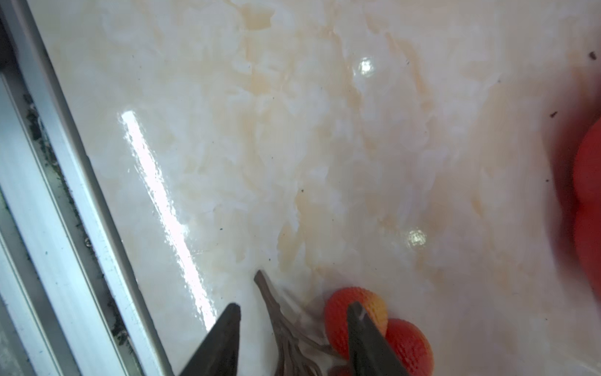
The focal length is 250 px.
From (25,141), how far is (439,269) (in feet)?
0.884

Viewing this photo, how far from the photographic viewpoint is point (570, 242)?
0.694 ft

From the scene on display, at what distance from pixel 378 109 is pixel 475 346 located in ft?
0.603

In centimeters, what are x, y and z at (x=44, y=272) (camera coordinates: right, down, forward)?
(-14.1, 4.3, 13.3)

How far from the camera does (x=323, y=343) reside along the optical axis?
0.171 metres

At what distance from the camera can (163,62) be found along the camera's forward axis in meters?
0.138

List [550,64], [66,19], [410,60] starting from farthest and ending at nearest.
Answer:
[550,64] → [410,60] → [66,19]

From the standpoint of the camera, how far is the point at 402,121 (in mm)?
173

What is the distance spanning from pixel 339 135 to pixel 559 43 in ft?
0.647

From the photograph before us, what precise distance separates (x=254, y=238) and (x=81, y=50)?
139 mm

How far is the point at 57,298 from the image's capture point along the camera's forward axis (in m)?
0.136

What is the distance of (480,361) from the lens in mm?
200

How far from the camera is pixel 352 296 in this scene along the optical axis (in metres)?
0.149

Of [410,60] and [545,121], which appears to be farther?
[545,121]

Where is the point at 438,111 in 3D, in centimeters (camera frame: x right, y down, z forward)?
(9.9, -5.2, 17.8)

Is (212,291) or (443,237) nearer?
(212,291)

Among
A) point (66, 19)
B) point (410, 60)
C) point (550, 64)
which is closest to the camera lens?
point (66, 19)

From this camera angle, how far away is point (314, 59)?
157 mm

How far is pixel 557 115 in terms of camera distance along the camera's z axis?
201 mm

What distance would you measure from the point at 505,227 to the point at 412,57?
0.464ft

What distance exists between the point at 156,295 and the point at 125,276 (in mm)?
21

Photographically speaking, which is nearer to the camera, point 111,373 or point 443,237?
point 111,373

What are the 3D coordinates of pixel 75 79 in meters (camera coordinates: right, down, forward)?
(-0.125, -0.056, 0.130)
